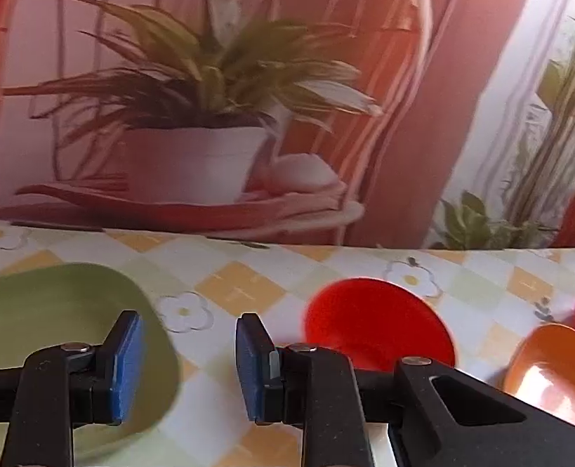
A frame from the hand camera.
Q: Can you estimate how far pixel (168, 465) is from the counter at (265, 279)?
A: 19.0 cm.
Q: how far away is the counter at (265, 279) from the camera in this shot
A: 44.7 cm.
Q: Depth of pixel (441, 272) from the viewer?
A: 51.7 cm.
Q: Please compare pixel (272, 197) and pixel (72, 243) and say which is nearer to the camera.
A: Pixel (72, 243).
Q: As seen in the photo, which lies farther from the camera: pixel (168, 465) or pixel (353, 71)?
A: Pixel (353, 71).
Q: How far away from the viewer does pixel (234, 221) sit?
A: 55.2 cm.
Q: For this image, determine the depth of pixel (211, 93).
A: 44.6 cm.
